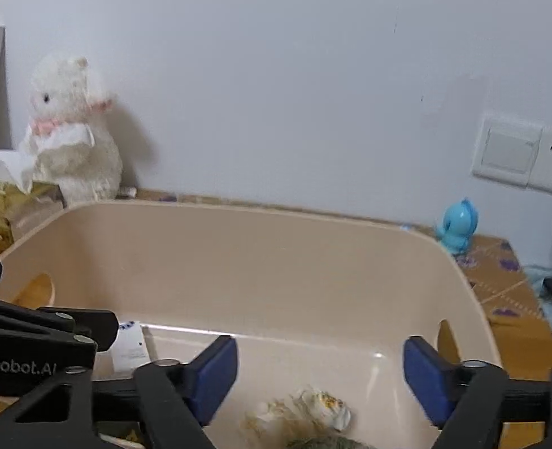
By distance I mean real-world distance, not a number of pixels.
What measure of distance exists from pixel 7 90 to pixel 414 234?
739mm

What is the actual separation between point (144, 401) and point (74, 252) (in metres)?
0.28

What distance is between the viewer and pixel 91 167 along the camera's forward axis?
557 millimetres

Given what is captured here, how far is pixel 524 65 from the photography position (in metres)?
0.47

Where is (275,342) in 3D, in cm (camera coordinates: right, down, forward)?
(-0.2, 10.1, 35.3)

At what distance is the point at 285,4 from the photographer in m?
0.51

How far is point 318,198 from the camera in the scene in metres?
0.61

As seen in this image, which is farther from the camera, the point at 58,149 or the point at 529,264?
the point at 529,264

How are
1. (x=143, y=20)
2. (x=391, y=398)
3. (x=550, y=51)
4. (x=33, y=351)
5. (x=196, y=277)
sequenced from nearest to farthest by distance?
1. (x=33, y=351)
2. (x=391, y=398)
3. (x=196, y=277)
4. (x=550, y=51)
5. (x=143, y=20)

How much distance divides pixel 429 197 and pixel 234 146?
28.9 cm

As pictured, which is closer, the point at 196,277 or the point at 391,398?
the point at 391,398

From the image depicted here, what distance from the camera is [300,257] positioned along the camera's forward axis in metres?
0.33

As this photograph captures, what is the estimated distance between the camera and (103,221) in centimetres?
33.1

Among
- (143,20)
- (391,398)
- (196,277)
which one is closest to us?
(391,398)

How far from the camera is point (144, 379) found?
0.09 meters

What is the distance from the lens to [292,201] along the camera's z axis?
2.052 feet

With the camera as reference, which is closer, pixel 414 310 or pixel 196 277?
pixel 414 310

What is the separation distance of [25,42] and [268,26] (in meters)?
0.44

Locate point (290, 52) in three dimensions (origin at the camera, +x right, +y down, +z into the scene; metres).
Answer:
(0.015, -0.229, 0.533)

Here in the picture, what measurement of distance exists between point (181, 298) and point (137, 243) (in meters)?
0.06

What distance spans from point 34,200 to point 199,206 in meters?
0.30

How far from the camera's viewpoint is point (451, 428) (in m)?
0.06

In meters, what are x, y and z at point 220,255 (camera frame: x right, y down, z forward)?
(-0.044, 0.025, 0.336)
